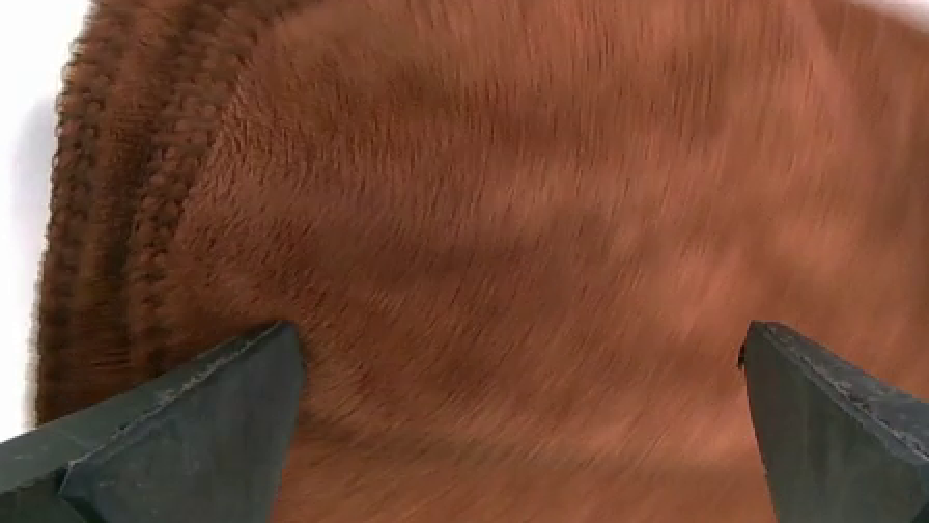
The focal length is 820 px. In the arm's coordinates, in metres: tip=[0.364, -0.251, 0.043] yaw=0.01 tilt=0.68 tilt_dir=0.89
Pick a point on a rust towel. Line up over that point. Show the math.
Rust towel: at (507, 196)
Where the gripper would land: (488, 301)
Error right in the picture ~ 0.004 m
Error up in the picture ~ 0.021 m
Picture right, in the arm's axes = (cos(yaw), sin(yaw)) = (cos(0.01), sin(0.01)) = (1.000, 0.010)
Picture up, in the arm's axes = (-sin(yaw), cos(yaw)) = (-0.010, 1.000)
Move = error right * picture right + error up * picture up = 0.004 * (1.000, 0.010) + 0.021 * (-0.010, 1.000) = (0.004, 0.021) m
Target = tip + move = (0.364, -0.251) + (0.004, 0.021) = (0.368, -0.230) m
Distance to move = sqrt(0.004**2 + 0.021**2) = 0.021 m
Lined up before moving (within 0.02 m)? 0.021 >= 0.02, so no
